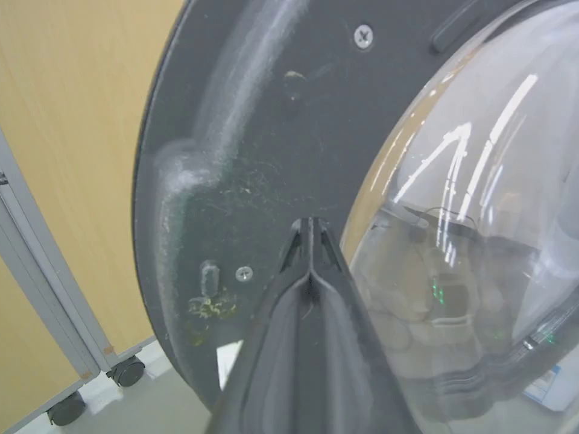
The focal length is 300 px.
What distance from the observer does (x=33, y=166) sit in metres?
0.418

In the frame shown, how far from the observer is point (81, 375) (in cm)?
60.2

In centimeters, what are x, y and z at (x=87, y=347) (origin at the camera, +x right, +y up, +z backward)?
(-37.8, -24.4, -57.5)

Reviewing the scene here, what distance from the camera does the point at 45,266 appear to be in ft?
1.538

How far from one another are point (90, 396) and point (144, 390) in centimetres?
12.0

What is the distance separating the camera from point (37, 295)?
481mm

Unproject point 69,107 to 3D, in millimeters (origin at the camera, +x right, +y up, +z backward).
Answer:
(-325, 162, -446)

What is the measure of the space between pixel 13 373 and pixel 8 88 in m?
0.460

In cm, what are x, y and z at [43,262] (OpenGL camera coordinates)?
(-37.1, -6.8, -46.5)

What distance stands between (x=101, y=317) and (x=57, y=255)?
155mm

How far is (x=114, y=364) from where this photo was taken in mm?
639

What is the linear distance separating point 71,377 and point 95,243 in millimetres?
293

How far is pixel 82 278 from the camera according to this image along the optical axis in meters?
0.509

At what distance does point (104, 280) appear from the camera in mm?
539

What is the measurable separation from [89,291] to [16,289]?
97mm

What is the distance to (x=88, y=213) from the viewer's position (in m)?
0.483

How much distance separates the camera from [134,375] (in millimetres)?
712
